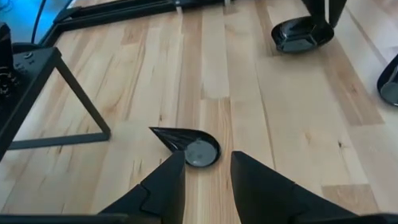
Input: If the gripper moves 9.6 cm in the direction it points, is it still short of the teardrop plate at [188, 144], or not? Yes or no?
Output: yes
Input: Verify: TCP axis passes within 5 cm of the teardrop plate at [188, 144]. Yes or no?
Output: no
